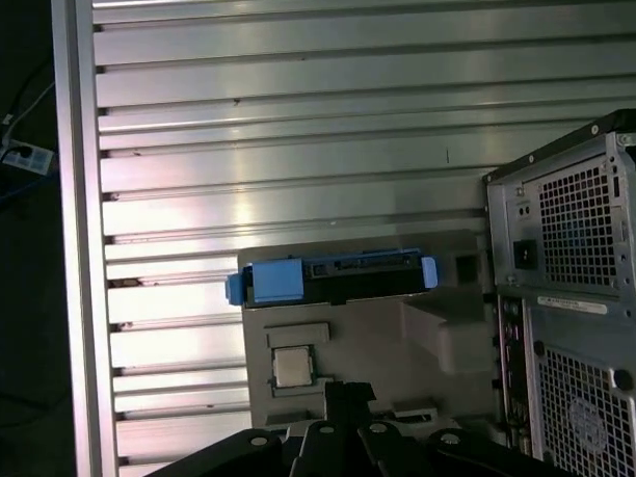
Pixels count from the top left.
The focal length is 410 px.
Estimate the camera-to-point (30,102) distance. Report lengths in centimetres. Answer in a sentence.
Point (30,102) lies at roughly 121.7 centimeters from the camera.
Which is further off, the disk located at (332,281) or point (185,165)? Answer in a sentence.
Seen from the camera, of the disk located at (332,281) and point (185,165) the further one is point (185,165).
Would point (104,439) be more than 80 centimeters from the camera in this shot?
No
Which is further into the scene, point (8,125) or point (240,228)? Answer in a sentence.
Of point (8,125) and point (240,228), the one with the larger depth is point (8,125).
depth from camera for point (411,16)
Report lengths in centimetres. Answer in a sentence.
Measured from the camera, point (411,16) is 39.5 centimeters away.
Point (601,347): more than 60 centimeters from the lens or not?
No
